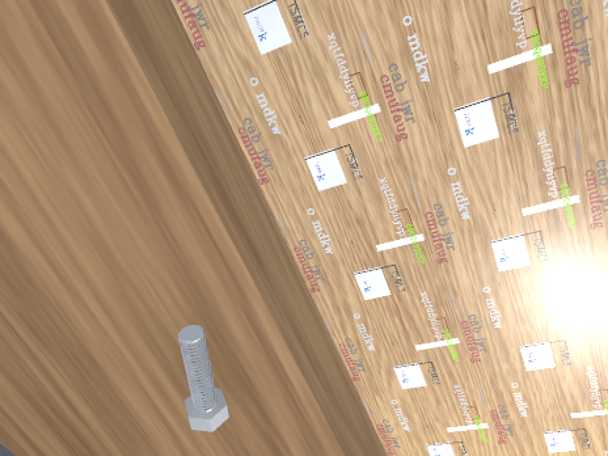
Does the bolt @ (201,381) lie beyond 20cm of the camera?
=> nope
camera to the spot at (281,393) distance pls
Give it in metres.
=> About 0.127m from the camera.
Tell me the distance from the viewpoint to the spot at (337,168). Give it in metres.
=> I'd estimate 0.766m.
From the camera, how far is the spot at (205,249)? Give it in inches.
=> 4.2in or so.
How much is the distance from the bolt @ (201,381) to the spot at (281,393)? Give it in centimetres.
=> Close to 2.0cm.
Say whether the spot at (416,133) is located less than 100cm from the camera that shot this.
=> yep
